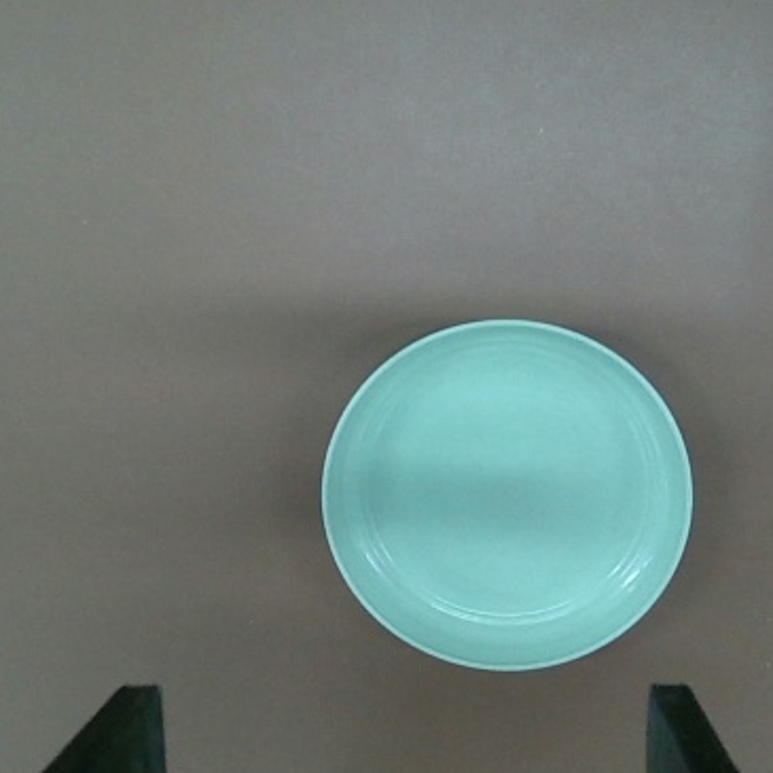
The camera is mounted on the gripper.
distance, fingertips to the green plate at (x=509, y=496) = 30 cm
